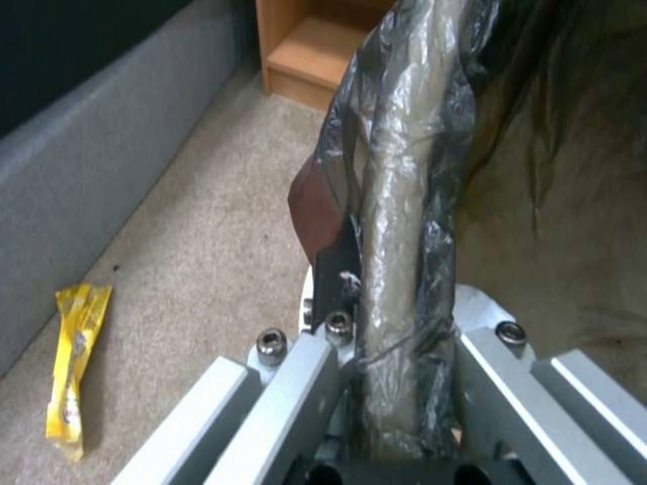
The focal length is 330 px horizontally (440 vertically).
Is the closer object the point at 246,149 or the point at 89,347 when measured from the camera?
the point at 89,347

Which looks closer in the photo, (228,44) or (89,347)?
(89,347)

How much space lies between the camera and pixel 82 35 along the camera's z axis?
417 mm

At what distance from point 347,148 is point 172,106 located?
21.54 inches

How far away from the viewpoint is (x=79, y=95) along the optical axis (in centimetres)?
42.9

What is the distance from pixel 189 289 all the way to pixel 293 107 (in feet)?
1.287

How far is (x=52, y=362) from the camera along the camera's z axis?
1.439 feet

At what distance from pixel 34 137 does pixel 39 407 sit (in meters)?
0.252

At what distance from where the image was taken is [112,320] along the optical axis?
45.9cm

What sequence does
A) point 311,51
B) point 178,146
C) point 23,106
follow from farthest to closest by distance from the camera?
point 311,51 → point 178,146 → point 23,106

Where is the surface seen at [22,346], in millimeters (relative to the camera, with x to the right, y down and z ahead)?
(-403, 102, 436)

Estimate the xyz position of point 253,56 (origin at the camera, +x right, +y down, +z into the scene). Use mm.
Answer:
(-167, -347, 796)

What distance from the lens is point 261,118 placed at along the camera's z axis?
0.696m

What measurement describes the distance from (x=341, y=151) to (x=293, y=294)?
345mm

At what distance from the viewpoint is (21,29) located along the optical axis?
0.360m

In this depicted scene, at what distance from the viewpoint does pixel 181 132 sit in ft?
2.062

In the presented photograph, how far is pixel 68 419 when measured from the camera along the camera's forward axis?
0.374m

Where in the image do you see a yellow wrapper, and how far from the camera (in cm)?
(74,364), 40.1 cm
